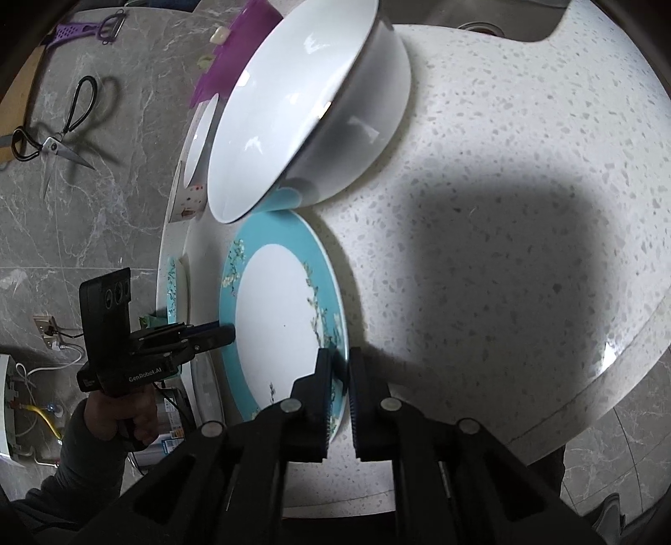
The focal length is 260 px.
### which is nearer, the point at 489,111 or the point at 178,160
The point at 489,111

### Could you tell me how far apart the point at 489,111 and the point at 178,160 really are, in cm?
52.8 cm

### How far does the point at 152,107 sit from the point at 129,208, in cm?
22.1 cm

### Is the distance from the camera to the point at 233,364 smaller than the distance from the camera to the point at 485,175?
No

